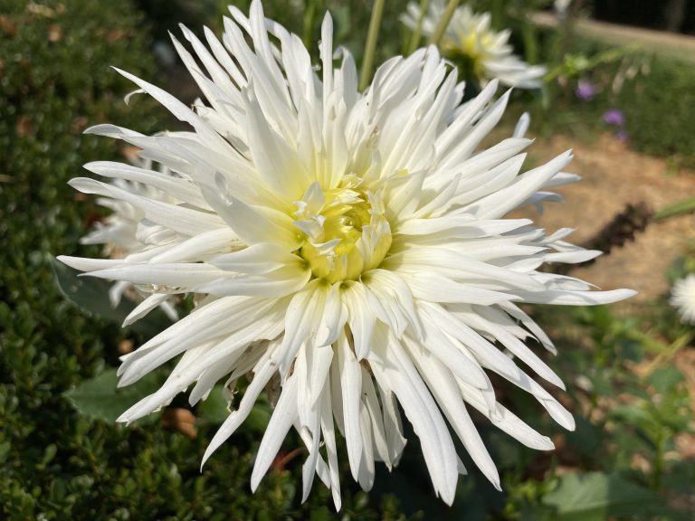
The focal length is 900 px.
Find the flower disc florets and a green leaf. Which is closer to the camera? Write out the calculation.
Flower disc florets: at (342, 231), depth ≈ 30.8 cm
Green leaf: at (599, 497), depth ≈ 44.0 cm
Compare the depths: 30.8 < 44.0
Closer to the camera: flower disc florets
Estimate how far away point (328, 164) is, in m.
0.317
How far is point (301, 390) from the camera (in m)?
0.279
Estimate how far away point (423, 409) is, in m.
0.279
